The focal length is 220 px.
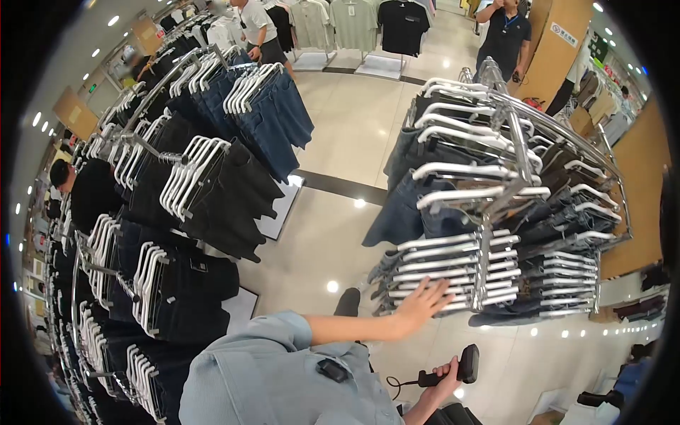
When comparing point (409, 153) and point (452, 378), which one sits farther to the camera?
point (409, 153)

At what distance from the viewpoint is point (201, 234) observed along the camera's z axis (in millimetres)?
768

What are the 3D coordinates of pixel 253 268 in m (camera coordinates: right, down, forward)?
(-0.738, 0.382, 1.613)

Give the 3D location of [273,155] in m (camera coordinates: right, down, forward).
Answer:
(-0.392, -0.359, 1.122)

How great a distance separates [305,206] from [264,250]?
523 millimetres

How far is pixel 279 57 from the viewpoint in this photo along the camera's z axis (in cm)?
186.1

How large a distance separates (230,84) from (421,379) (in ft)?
4.511

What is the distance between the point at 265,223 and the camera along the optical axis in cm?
165.7

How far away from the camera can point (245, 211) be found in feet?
3.186

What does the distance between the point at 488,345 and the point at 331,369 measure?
1571mm

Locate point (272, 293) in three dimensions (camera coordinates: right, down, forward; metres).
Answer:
(-0.604, 0.601, 1.673)

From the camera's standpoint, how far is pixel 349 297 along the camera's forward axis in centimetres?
130.7

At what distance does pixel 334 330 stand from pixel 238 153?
2.622 ft

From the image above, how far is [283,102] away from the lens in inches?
40.72

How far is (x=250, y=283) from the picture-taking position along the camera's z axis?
5.222ft

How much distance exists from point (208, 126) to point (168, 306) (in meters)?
0.861

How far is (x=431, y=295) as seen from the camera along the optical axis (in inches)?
17.90

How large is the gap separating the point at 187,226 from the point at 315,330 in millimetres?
659

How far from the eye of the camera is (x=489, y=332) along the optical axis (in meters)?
1.250

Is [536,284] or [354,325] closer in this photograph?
[354,325]

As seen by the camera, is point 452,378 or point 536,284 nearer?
point 452,378
